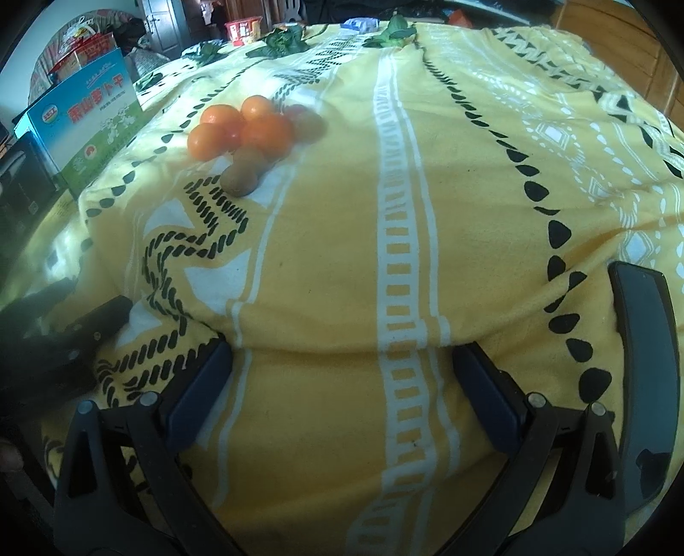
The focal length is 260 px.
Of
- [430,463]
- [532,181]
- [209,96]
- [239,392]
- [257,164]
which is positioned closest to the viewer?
[430,463]

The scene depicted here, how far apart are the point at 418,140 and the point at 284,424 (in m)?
0.18

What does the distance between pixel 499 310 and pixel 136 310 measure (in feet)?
0.59

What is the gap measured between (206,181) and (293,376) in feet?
0.48

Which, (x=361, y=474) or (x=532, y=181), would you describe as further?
(x=532, y=181)

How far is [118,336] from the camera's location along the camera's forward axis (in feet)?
0.33

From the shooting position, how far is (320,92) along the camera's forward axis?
0.731ft

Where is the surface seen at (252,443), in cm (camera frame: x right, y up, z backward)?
(-3.0, -6.1, -7.6)

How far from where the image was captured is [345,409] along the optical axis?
85mm

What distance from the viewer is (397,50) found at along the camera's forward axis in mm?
344

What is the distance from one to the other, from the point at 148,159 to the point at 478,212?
0.911 feet

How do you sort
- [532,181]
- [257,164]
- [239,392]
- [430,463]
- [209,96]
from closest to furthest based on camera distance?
[430,463]
[239,392]
[532,181]
[257,164]
[209,96]

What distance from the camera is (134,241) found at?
0.13 m

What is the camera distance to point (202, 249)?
0.412 ft

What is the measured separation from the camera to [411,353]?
0.10 m

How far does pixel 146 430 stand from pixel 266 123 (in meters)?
0.19

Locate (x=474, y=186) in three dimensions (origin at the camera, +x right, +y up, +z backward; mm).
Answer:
(73, 45, -121)

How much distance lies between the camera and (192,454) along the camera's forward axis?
0.231 ft

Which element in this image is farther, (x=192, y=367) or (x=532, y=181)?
(x=532, y=181)

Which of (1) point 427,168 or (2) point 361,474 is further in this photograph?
(1) point 427,168

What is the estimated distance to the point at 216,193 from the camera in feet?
0.51

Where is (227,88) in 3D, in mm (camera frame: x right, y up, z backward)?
(-147, 246, -267)

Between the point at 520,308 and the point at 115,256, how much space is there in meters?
0.23
